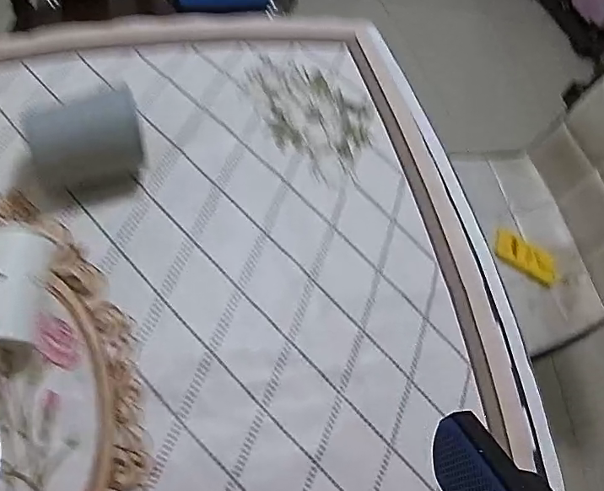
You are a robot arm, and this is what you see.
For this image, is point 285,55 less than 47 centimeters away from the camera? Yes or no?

No

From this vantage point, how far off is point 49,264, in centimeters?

37.5 centimeters

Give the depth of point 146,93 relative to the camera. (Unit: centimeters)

53.3 centimeters

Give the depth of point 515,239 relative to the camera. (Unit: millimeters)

950 millimeters

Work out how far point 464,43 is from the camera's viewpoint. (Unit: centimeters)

200.3 centimeters

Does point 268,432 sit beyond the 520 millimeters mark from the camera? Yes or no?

No

